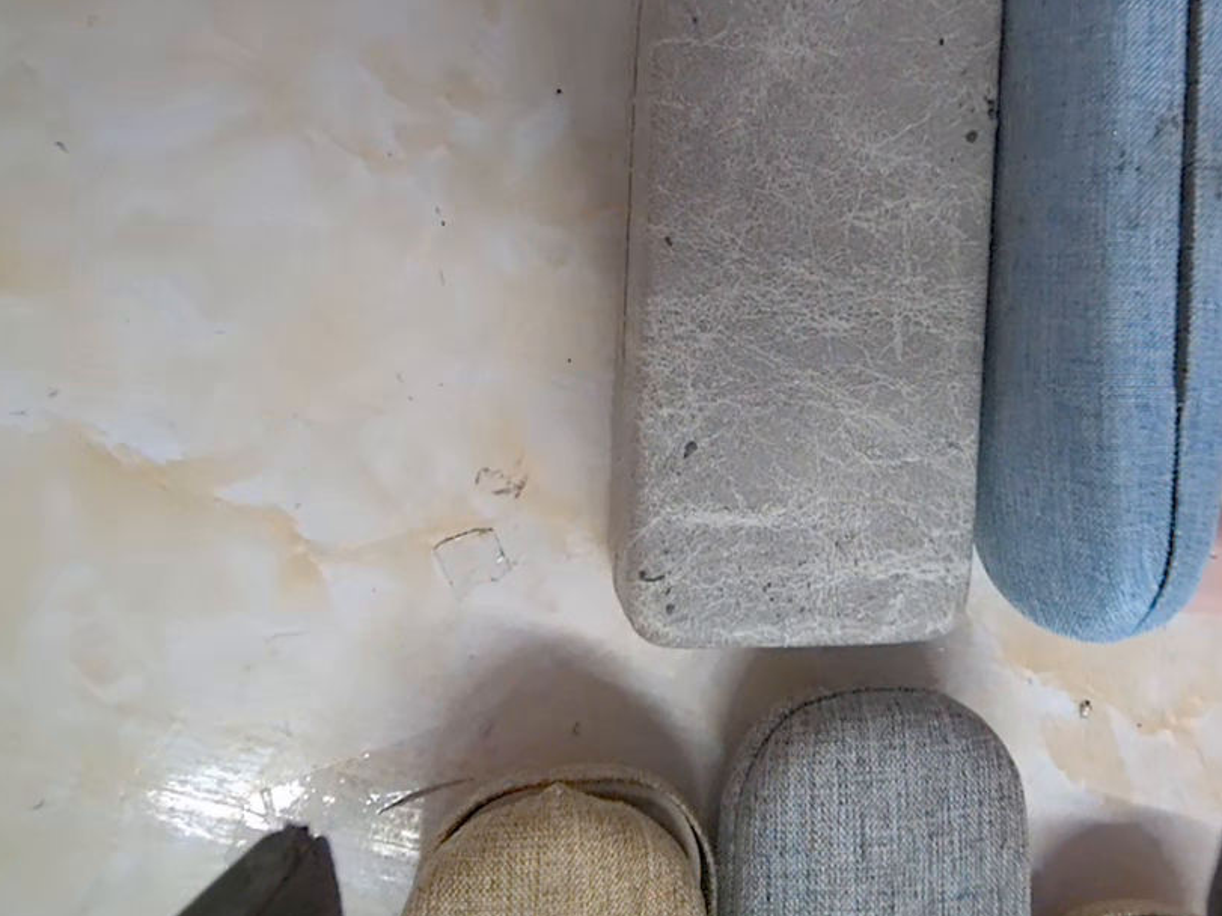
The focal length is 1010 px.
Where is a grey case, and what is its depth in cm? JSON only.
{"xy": [799, 374], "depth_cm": 17.7}
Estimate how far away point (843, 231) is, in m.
0.178
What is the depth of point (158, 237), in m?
0.184
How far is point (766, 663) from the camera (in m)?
0.214
